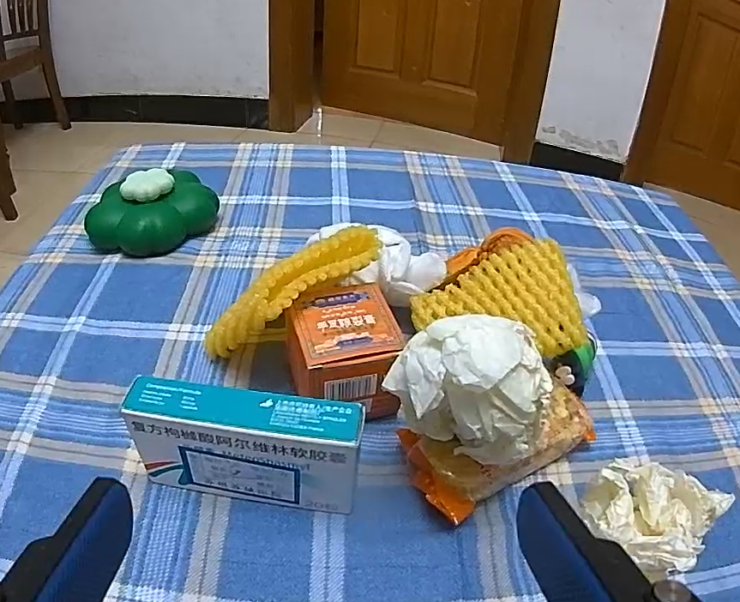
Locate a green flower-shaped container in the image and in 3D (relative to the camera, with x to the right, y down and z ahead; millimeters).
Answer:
[152, 215], at (-141, -58, 320)

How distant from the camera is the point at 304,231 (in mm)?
363

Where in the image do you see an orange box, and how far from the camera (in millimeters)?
(345,346), 215 millimeters

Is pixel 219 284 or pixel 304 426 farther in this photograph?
pixel 219 284

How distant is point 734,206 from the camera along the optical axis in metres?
1.915

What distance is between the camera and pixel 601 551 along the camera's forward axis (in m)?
0.080

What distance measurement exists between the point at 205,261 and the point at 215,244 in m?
0.021

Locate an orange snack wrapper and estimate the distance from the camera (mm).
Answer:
(454, 481), 197 mm

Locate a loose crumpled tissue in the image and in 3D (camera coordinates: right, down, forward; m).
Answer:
(652,511), at (0.111, 0.078, 0.172)

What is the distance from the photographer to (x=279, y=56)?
176.8cm

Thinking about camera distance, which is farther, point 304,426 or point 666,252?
point 666,252

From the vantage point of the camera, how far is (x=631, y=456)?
23.2 centimetres

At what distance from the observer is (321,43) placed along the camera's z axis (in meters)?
2.039

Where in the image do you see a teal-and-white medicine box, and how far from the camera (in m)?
(249, 451), 0.179 m

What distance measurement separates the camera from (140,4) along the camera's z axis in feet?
5.521

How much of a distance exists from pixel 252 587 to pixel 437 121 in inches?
81.67

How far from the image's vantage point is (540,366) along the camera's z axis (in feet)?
0.561

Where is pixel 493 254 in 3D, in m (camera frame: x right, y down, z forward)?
(0.067, -0.026, 0.281)

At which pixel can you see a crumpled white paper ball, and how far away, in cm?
[476,387], 15.6 cm

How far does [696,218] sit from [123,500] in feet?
7.100

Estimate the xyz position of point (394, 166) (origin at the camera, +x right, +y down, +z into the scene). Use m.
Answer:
(0.022, -0.118, 0.455)

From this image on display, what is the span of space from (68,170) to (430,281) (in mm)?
1860
